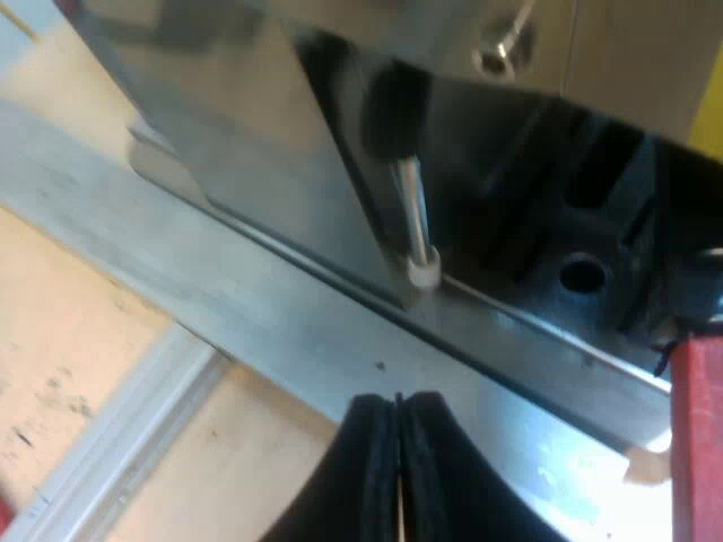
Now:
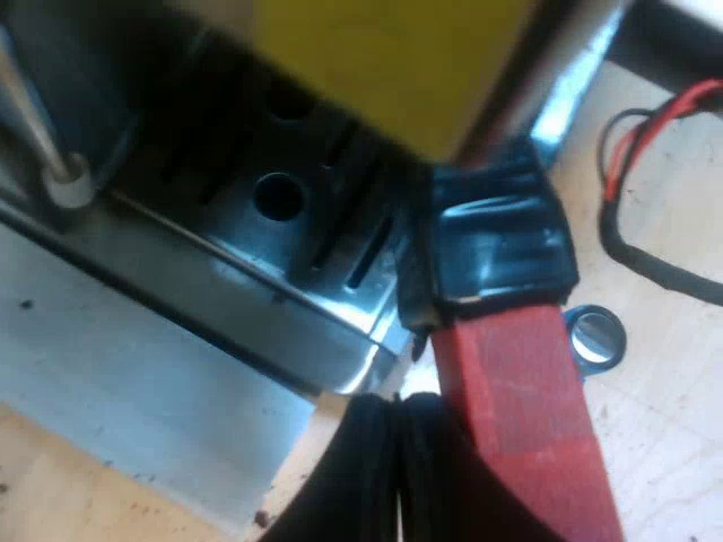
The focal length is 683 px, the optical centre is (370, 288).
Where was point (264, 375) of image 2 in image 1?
[578, 432]
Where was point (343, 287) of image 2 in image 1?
[644, 352]
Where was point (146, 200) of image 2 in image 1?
[469, 282]
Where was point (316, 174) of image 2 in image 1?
[614, 254]
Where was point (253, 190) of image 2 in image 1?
[558, 271]
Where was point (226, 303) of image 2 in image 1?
[540, 367]
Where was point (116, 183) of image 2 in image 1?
[446, 270]
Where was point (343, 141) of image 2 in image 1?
[638, 225]
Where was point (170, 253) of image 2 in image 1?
[490, 325]
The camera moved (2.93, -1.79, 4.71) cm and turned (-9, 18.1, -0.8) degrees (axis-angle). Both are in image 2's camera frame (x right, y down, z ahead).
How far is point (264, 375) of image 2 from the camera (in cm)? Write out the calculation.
Match in image 1: (578, 432)
Lens distortion: small
With the camera's turn undone = (578, 432) rotated by (9, -18.1, 0.8) degrees = (353, 319)
Parallax in x = 353 - 264 = 89 px
Pixels from centre = 353 - 370 = -17 px
Depth = (focal length * move right - pixels from centre * move ahead) / parallax = (683 * 2.93 - (-17) * 4.71) / 89 = (2001.19 - (-80.07)) / 89 = 2081.26 / 89 = 23.4 cm
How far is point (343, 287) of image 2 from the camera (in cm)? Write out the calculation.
Match in image 1: (644, 352)
Lens distortion: small
With the camera's turn undone = (644, 352) rotated by (9, -18.1, 0.8) degrees = (414, 245)
Parallax in x = 414 - 343 = 71 px
Pixels from centre = 414 - 370 = 44 px
Depth = (focal length * move right - pixels from centre * move ahead) / parallax = (683 * 2.93 - 44 * 4.71) / 71 = (2001.19 - 207.24) / 71 = 1793.95 / 71 = 25.3 cm
